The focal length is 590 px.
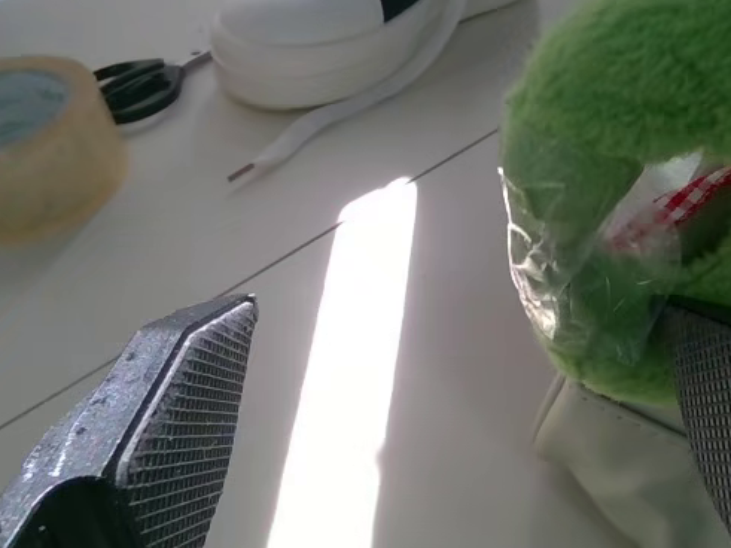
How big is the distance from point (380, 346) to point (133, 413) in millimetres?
179

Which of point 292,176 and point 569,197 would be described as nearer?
point 569,197

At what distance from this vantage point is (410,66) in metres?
0.355

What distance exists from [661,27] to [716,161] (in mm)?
24

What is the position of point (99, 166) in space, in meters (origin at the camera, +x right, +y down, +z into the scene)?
(-0.138, -0.056, 0.312)

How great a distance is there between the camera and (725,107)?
0.082 m

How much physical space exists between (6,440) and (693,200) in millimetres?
241

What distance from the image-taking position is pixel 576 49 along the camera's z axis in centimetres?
8.7

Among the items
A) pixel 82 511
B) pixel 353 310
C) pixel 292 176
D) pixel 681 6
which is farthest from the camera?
pixel 292 176

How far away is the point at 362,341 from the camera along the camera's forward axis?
0.243 m

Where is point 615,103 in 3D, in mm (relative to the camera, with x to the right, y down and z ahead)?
(37, -26, 85)

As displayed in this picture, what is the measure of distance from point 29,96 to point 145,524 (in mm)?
322

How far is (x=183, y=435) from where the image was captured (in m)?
0.073

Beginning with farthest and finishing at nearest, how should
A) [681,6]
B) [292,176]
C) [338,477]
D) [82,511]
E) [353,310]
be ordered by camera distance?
1. [292,176]
2. [353,310]
3. [338,477]
4. [681,6]
5. [82,511]

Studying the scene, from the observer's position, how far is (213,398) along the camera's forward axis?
0.083m

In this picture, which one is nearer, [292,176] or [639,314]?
[639,314]

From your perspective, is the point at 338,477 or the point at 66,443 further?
the point at 338,477

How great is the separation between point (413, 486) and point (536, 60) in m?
0.152

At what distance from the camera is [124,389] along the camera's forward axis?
0.226ft

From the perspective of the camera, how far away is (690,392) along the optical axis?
0.291ft

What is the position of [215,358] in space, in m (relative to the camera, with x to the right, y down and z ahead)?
(-0.021, 0.012, 0.085)

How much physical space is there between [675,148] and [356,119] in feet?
0.878

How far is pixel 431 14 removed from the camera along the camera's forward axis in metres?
0.353
